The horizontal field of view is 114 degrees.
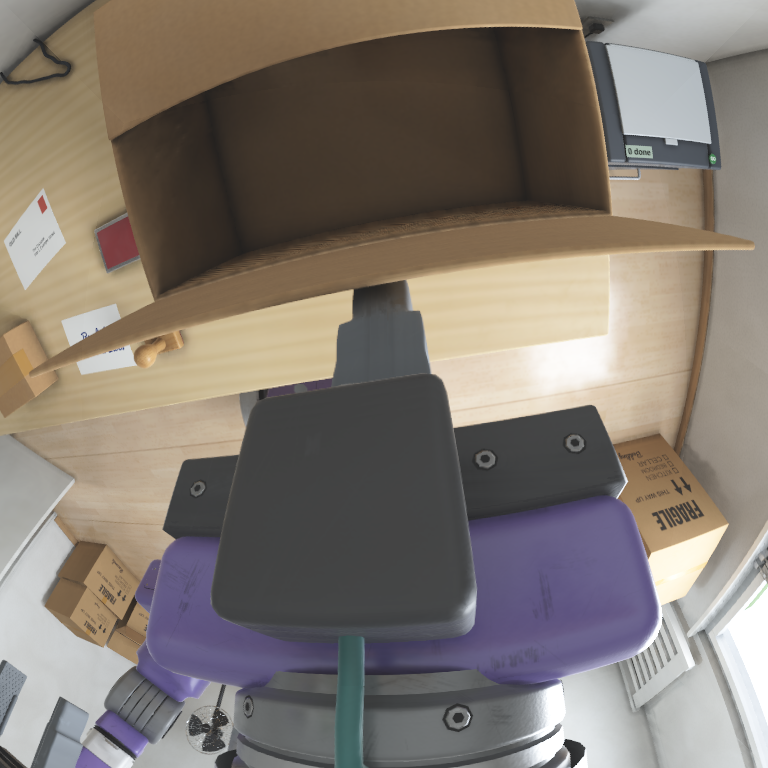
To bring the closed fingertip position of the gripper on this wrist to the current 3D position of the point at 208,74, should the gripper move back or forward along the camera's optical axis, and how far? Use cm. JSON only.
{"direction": "forward", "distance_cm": 2.9}

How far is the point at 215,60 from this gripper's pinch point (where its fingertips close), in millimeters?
221

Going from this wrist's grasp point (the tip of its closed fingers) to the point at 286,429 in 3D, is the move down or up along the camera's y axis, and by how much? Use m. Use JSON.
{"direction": "down", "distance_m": 0.040}

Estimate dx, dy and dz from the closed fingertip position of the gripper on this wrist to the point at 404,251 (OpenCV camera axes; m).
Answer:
(0.008, -0.026, 0.009)

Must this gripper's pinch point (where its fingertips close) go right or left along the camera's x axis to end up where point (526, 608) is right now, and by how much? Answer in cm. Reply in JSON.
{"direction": "right", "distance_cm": 2.0}

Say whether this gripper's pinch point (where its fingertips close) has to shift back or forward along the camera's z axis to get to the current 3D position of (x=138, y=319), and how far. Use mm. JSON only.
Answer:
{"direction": "forward", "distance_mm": 26}

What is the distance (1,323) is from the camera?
0.495 metres

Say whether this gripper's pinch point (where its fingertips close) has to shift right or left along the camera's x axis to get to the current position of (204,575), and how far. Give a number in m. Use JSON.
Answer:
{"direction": "left", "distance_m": 0.034}

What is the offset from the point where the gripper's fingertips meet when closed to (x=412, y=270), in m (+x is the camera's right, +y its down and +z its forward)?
(0.008, -0.003, -0.036)

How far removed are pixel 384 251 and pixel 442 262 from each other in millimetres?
69

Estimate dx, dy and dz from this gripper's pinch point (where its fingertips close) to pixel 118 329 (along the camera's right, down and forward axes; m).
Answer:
(-0.140, 0.004, 0.014)

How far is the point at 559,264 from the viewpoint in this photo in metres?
0.434

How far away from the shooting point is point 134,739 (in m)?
0.315

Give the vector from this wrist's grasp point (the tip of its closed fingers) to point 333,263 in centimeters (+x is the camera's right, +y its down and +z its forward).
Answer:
(-2.5, -2.4, 2.0)

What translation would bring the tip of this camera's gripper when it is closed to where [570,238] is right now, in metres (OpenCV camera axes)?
(0.072, -0.024, -0.024)

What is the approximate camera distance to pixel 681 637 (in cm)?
128.1

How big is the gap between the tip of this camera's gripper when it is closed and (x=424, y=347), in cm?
5.2

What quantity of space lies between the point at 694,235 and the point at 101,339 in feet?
0.906

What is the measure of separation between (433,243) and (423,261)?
57 mm

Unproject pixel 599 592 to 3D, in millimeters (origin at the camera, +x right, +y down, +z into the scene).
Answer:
(33, 32, 46)
